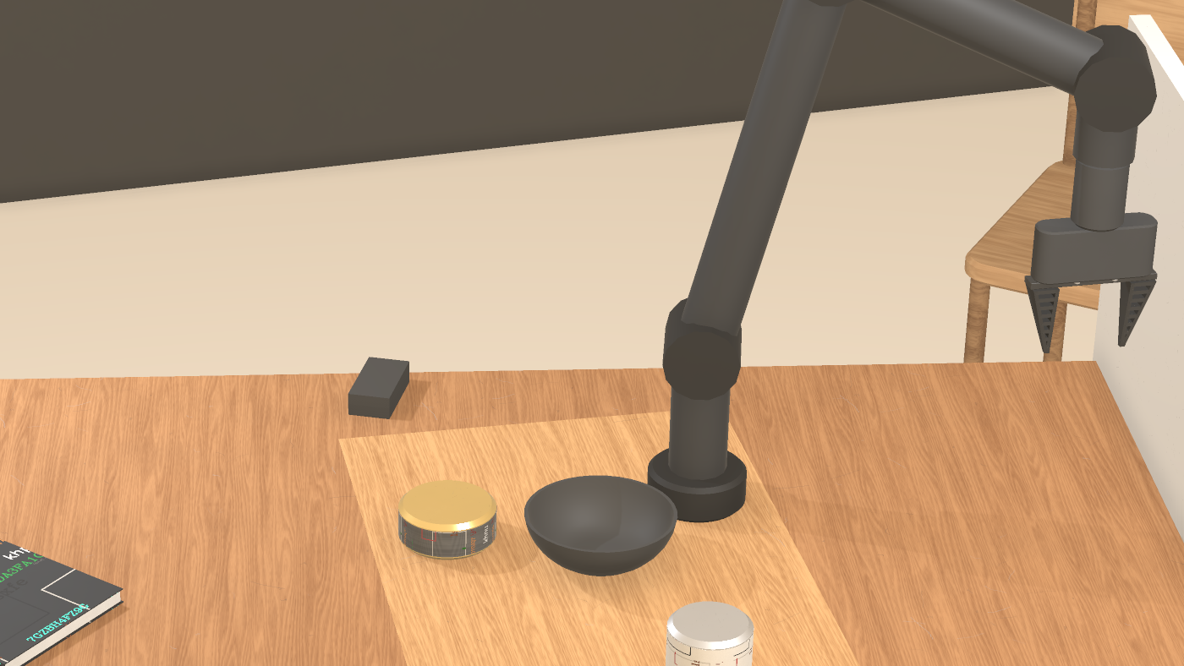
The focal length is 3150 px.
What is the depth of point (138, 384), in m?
2.98
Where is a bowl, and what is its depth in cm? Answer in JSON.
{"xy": [600, 523], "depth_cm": 274.6}
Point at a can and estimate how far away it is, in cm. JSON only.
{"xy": [447, 520], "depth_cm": 269.5}
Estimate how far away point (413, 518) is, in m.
2.70
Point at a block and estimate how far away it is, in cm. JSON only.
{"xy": [379, 388], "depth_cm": 293.5}
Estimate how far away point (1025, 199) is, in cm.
454.1
